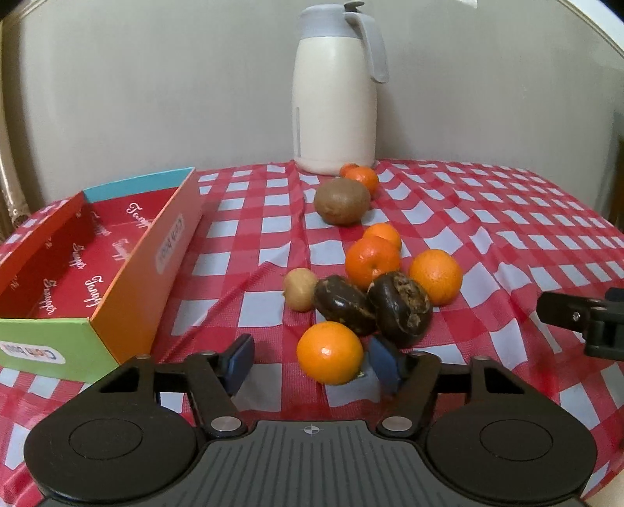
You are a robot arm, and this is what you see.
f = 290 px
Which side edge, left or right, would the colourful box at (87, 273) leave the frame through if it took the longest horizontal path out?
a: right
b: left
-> a
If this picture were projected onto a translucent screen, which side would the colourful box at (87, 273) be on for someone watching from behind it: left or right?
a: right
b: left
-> a
